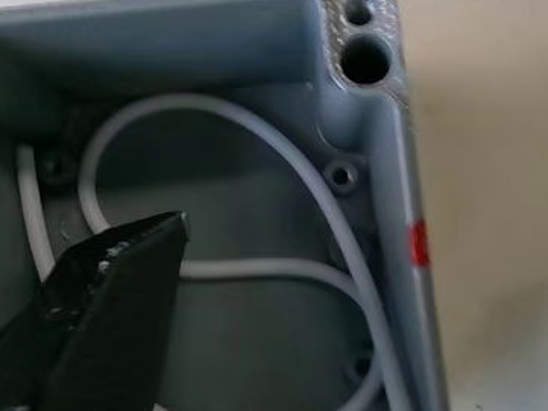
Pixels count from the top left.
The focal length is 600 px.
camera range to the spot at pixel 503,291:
10.7 cm
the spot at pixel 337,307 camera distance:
11.3 cm
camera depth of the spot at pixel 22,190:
11.5 cm
